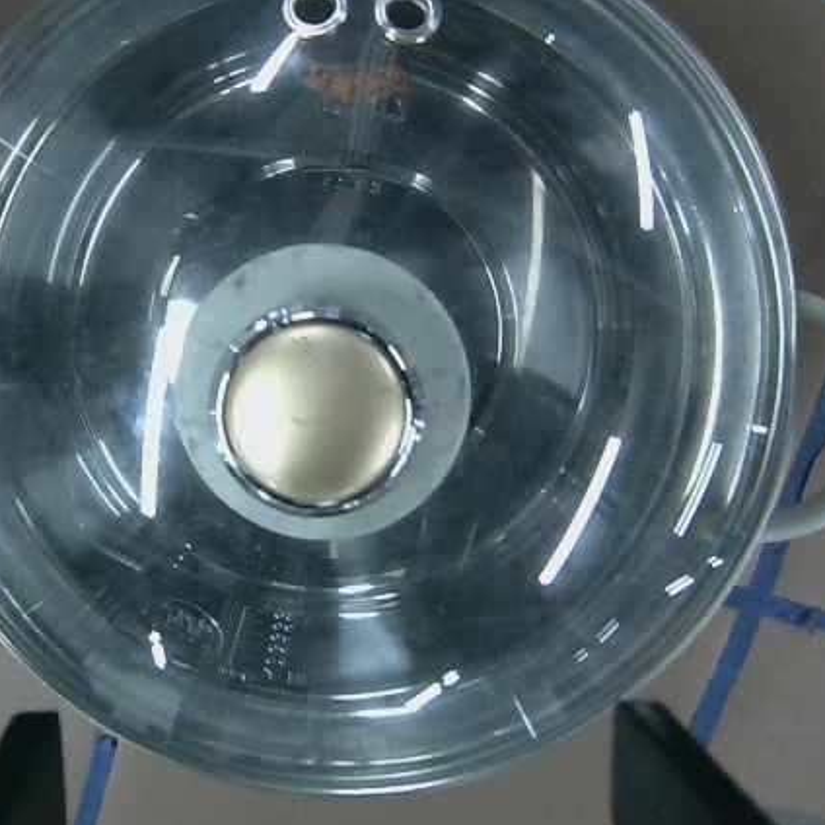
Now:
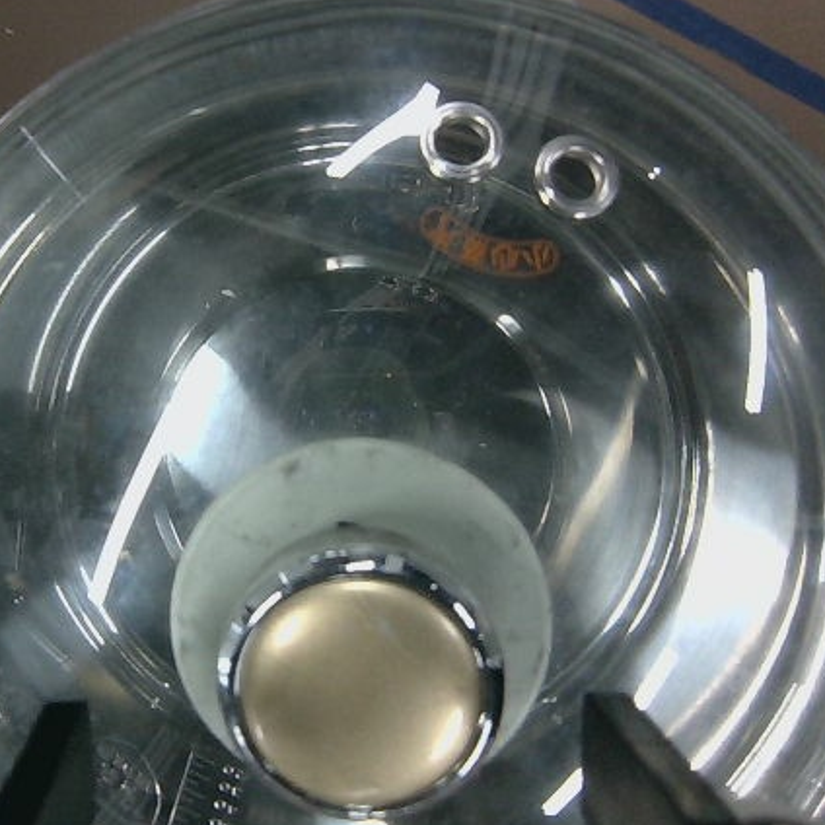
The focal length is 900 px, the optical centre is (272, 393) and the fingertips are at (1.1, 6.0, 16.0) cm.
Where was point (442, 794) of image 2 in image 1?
[397, 483]
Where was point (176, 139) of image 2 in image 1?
[115, 76]
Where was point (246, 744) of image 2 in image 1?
[243, 474]
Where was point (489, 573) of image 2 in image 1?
[407, 324]
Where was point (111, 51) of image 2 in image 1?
[41, 9]
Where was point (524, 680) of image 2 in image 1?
[453, 405]
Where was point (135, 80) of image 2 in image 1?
[65, 29]
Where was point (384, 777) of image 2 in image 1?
[348, 476]
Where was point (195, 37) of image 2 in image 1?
out of view
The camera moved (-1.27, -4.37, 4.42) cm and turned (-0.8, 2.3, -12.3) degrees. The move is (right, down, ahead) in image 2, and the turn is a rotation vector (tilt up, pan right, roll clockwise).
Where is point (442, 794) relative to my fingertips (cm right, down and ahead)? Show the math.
Match in image 1: (397, 483)
Lens distortion: small
Corrected for the turn = (397, 483) rotated by (0.8, -2.3, 12.3) degrees = (340, 491)
Parallax in y = 491 − 794 = -303 px
Pixels from centre = 491 − 393 = 98 px
Depth = (focal length × move down − pixels from centre × move ahead) ÷ parallax = (900 × (-4.37) − 98 × 4.42) ÷ (-303) = (-3933 − 433.16) ÷ (-303) = -4366.16 ÷ (-303) = 14.4 cm
Right of the camera = (x − centre x) × depth ÷ focal length = (442 − 272) × 14.4 ÷ 900 = 2.7 cm
Down from the camera = (y − centre y) × depth ÷ focal length = (794 − 393) × 14.4 ÷ 900 = 6.4 cm
From the fingertips = (right, down, depth) − fingertips = (2.7, 6.4, 14.4) − (1.1, 6.0, 16.0) = (1.6, 0.4, -1.6) cm
Is that point where the fingertips would close? yes
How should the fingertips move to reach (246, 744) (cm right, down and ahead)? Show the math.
Match in image 1: (243, 474)
Lens distortion: small
Corrected for the turn = (243, 474) rotated by (0.8, -2.3, 12.3) degrees = (192, 450)
Parallax in y = 450 − 744 = -294 px
Pixels from centre = 450 − 393 = 57 px
Depth = (focal length × move down − pixels from centre × move ahead) ÷ parallax = (900 × (-4.37) − 57 × 4.42) ÷ (-294) = (-3933 − 251.94) ÷ (-294) = -4184.94 ÷ (-294) = 14.2 cm
Right of the camera = (x − centre x) × depth ÷ focal length = (246 − 272) × 14.2 ÷ 900 = -0.4 cm
Down from the camera = (y − centre y) × depth ÷ focal length = (744 − 393) × 14.2 ÷ 900 = 5.5 cm
From the fingertips = (right, down, depth) − fingertips = (-0.4, 5.5, 14.2) − (1.1, 6.0, 16.0) = (-1.5, -0.5, -1.8) cm
Is that point where the fingertips would close? yes
